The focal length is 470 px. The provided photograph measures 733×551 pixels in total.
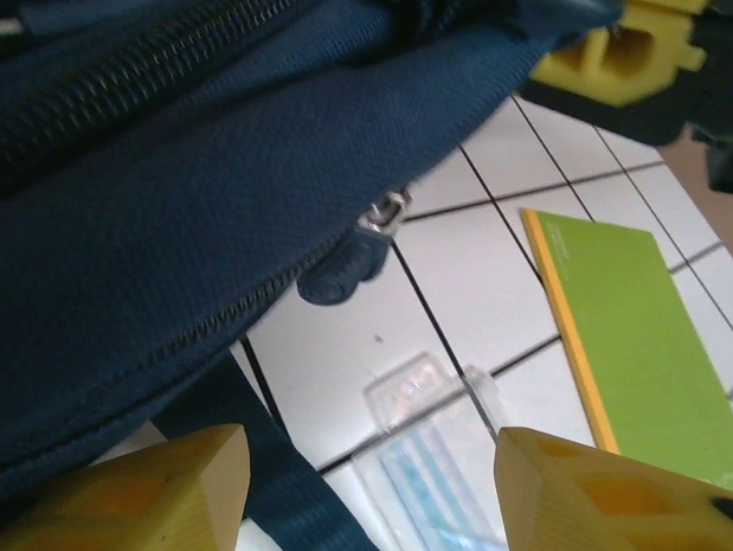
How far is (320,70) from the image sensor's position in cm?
6.1

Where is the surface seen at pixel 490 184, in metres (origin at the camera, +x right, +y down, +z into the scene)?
(0.087, -0.064, 0.329)

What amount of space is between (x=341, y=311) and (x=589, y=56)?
154mm

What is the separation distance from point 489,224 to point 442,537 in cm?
18.9

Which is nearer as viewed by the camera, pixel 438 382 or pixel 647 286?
pixel 438 382

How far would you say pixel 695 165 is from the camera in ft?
1.705

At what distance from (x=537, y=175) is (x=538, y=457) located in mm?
323

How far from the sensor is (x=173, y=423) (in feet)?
0.532

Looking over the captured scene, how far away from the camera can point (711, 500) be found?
6.4cm

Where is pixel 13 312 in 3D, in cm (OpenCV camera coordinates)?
(-3.3, 0.3, 4.3)

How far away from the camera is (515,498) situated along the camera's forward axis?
0.084m

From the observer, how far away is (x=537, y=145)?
0.383 meters

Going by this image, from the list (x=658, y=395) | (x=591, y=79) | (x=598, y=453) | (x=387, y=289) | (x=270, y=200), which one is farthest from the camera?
(x=658, y=395)

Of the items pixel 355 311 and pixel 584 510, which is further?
pixel 355 311

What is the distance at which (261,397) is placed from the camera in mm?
190

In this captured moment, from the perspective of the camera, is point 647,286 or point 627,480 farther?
point 647,286

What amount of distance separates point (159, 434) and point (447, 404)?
0.131 metres

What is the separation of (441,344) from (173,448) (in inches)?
7.12

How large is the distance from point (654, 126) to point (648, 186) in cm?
41.0

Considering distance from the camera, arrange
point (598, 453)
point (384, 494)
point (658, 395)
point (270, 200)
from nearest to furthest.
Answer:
point (270, 200), point (598, 453), point (384, 494), point (658, 395)

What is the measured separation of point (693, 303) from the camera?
38.7cm

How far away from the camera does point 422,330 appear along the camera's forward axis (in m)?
0.243

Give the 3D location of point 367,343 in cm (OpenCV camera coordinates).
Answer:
(0.1, 3.2, 22.5)
